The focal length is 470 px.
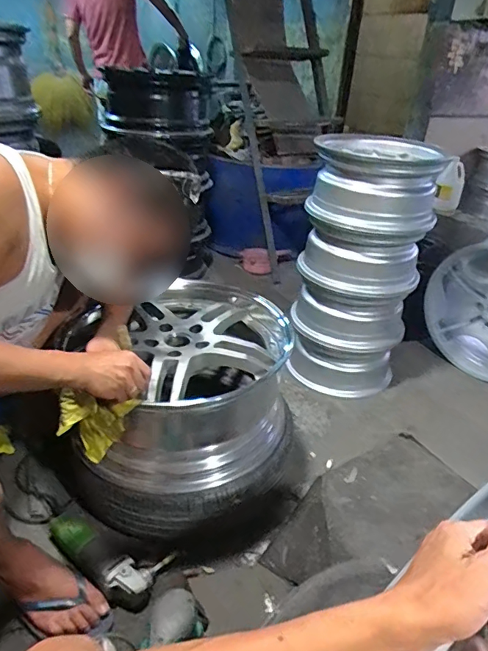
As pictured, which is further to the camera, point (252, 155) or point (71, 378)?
point (252, 155)

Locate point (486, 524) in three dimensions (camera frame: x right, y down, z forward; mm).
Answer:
(202, 165, 387)

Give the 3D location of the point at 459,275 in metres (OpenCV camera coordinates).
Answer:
(0.730, -0.168, 1.578)

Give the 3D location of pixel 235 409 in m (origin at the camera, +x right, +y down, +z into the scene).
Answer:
(-0.016, 0.157, 0.872)

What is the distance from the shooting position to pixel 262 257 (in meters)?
2.184

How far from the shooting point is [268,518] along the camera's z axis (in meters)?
0.997

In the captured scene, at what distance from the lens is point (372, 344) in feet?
4.687

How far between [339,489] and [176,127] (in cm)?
162.3

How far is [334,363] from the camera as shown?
1.460 meters

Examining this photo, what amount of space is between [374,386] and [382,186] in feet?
1.971

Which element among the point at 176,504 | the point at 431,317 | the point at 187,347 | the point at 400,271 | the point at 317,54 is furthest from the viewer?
the point at 317,54

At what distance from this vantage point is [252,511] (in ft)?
3.257

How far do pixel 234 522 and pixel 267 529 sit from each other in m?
0.076

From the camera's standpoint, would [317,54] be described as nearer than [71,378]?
No

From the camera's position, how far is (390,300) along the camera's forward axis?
137.6cm

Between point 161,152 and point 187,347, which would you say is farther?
point 187,347

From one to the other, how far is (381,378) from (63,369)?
1.039 m

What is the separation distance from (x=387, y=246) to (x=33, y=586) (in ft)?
3.741

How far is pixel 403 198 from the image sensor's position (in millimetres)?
1241

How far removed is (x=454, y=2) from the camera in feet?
7.478

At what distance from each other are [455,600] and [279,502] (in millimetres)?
714

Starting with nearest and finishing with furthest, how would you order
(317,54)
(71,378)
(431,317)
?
1. (71,378)
2. (431,317)
3. (317,54)

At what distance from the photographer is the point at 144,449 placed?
90.3cm
